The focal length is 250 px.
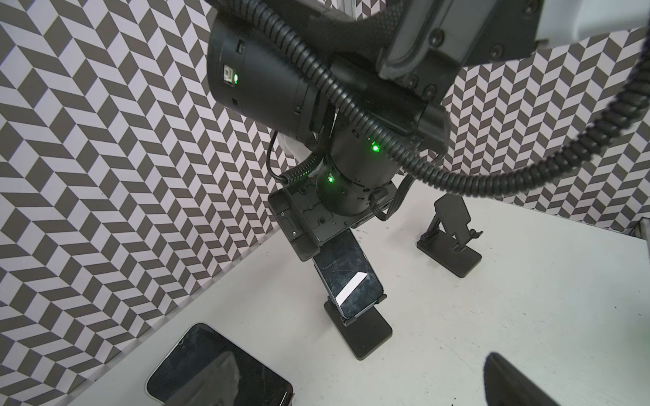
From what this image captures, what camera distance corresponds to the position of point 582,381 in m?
0.275

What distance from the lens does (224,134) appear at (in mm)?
505

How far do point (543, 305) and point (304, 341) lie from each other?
0.390 metres

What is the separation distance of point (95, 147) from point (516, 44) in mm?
481

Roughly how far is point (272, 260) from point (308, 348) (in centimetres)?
20.7

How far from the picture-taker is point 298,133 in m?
0.160

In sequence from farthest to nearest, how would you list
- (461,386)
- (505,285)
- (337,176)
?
(505,285) → (461,386) → (337,176)

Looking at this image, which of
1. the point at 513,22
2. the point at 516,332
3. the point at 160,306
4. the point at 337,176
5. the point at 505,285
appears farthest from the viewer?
the point at 160,306

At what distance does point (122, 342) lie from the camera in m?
0.464

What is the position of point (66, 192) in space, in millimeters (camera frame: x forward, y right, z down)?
(371, -340, -11)

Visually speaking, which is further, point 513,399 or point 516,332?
point 516,332

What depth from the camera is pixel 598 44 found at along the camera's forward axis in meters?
0.389

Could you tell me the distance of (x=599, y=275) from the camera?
14.82 inches

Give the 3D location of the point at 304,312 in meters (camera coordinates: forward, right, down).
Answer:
(0.431, -0.033, 0.182)

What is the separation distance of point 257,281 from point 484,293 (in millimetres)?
422

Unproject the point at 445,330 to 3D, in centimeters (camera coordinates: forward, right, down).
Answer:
(36.1, 19.0, 18.7)

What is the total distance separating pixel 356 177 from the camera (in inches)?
6.95

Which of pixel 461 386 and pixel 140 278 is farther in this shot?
pixel 140 278

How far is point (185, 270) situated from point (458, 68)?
557 mm

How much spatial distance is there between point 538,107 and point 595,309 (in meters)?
0.366

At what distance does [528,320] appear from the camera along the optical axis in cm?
34.7

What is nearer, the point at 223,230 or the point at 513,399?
the point at 513,399

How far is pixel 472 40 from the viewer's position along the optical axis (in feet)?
0.331
